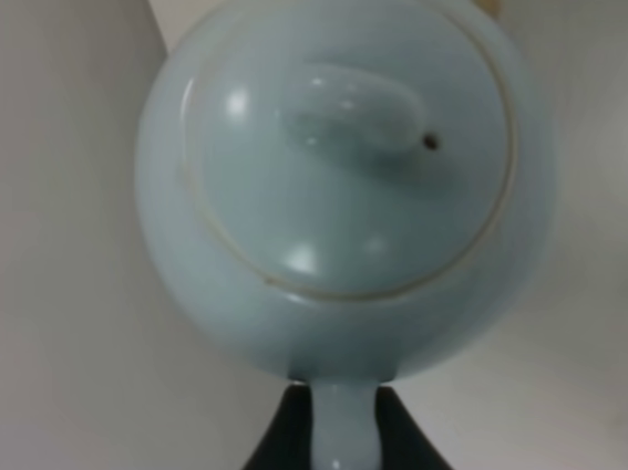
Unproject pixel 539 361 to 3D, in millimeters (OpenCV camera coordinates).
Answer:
(76, 42, 226)

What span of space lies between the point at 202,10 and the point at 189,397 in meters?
0.20

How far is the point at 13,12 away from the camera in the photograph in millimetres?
312

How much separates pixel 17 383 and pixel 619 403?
0.835 ft

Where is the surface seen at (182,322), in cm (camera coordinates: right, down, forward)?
(-7.1, 4.7, 36.6)

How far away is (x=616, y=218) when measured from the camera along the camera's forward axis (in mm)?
188

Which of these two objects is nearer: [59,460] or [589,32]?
[589,32]

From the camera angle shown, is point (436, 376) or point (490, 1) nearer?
point (490, 1)

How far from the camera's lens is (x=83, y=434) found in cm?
33.1

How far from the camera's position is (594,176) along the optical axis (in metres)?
0.19

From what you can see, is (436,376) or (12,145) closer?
(436,376)

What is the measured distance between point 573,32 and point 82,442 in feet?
0.92

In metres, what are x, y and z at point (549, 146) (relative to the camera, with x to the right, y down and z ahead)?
(0.066, -0.025, 0.190)

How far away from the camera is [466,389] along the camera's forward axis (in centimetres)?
25.5

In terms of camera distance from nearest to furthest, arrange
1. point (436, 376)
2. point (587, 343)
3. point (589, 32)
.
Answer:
point (589, 32), point (587, 343), point (436, 376)

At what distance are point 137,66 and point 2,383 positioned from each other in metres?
0.16

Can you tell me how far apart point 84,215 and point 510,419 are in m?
0.22

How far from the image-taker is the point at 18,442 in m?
0.31

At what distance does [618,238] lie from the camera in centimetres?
19.1

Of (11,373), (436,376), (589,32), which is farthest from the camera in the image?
(11,373)

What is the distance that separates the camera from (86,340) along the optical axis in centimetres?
33.4

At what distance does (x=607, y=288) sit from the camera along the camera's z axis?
0.654 feet

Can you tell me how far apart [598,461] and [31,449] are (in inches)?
9.62
